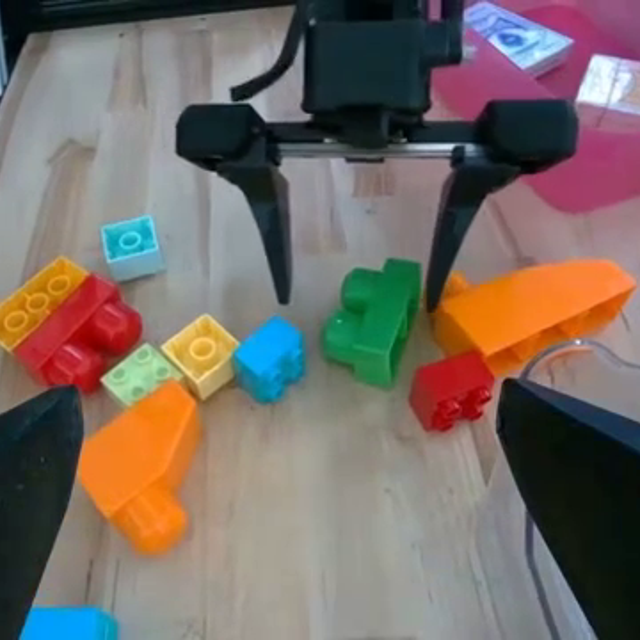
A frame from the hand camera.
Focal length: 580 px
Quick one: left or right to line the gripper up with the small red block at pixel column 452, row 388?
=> right
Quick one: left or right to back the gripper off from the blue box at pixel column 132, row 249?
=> right
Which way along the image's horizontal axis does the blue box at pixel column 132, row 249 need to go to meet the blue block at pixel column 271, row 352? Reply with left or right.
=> right
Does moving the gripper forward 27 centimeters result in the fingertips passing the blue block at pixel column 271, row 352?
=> yes
